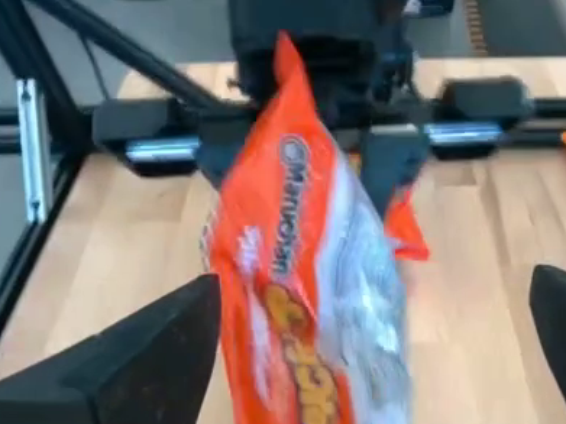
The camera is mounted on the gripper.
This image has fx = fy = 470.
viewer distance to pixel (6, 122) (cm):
63.3
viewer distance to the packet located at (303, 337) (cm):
11.7
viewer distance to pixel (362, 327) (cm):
11.8
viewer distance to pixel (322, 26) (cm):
16.4
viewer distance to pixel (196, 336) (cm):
9.2
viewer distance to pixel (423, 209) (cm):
49.5
